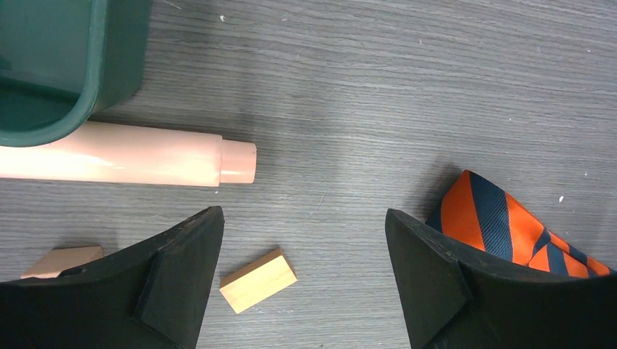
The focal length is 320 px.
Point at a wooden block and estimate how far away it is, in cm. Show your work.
Pixel: (268, 274)
Edge pixels: (225, 299), (289, 263)
Size in the image = √((289 - 225)² + (299 - 263)²) = 73 px
True size ≈ 5.1 cm
Distance from the camera = focal length × true size / size in the image = 320 × 5.1 / 73 = 22.4 cm
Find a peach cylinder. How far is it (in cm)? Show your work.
Pixel: (112, 153)
Edge pixels: (126, 182), (129, 126)
Size in the image = √((129 - 126)² + (182 - 126)²) = 56 px
True size ≈ 3.1 cm
Distance from the camera = focal length × true size / size in the image = 320 × 3.1 / 56 = 17.7 cm
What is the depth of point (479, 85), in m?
0.228
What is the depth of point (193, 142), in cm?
17.6
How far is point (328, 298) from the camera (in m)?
0.251
